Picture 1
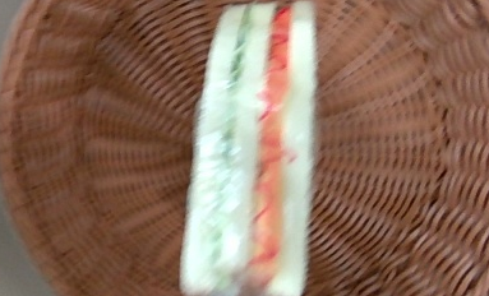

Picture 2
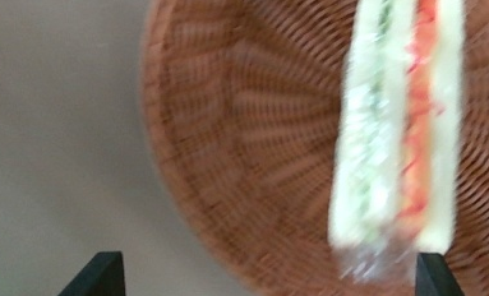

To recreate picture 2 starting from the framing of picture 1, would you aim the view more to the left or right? Left
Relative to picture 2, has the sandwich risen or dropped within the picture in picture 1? Dropped
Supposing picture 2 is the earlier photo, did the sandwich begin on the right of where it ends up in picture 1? Yes
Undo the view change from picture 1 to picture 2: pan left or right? Right
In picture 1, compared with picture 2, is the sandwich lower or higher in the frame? Lower
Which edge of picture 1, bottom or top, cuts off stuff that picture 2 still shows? Bottom
